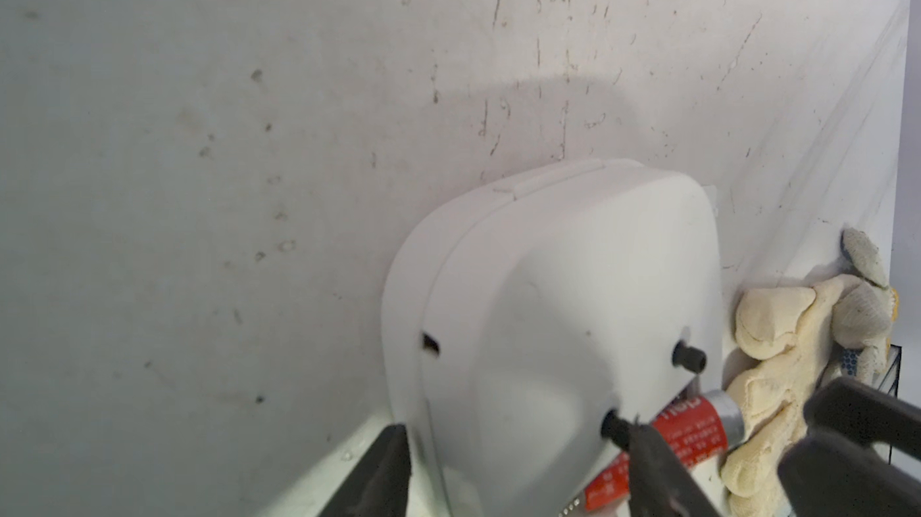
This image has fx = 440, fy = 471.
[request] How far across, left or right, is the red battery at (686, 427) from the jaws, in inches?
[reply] Right 1.7 inches.
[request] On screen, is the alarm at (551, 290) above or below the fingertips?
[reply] Above.
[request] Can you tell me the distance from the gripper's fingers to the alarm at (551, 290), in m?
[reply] Approx. 0.036 meters.
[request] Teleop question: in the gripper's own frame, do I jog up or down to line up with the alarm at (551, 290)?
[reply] Up.
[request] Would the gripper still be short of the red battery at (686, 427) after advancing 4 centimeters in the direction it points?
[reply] No.
